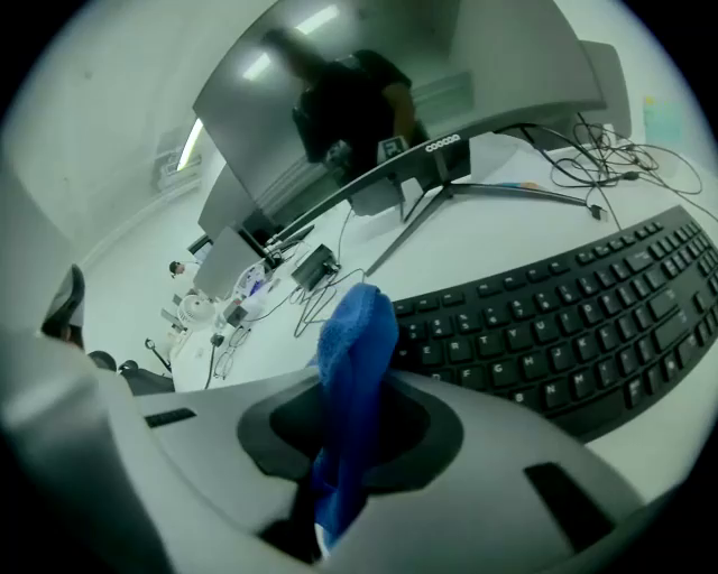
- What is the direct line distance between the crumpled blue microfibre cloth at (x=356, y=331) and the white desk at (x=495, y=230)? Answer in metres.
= 0.212
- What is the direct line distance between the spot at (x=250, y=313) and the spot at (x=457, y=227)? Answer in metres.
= 0.507
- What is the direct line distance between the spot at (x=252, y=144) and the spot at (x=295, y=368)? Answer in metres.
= 0.346
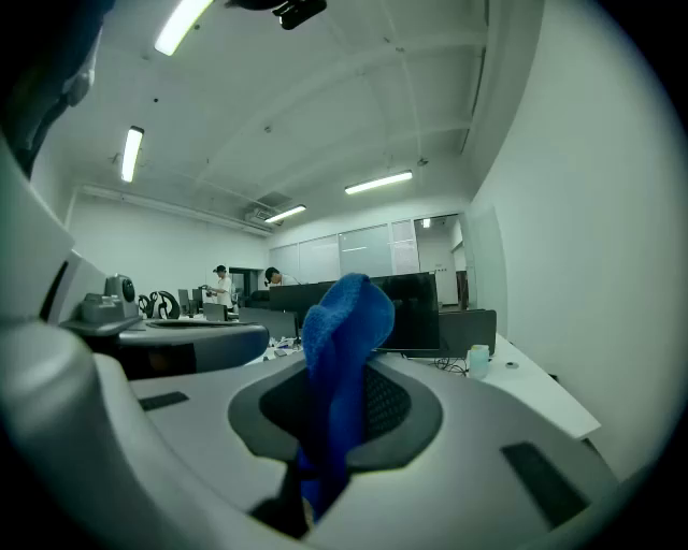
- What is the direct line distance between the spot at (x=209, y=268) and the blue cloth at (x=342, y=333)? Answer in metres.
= 4.525
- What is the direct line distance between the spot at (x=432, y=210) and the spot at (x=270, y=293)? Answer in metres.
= 3.055
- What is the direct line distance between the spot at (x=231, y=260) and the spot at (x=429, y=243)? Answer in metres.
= 4.699
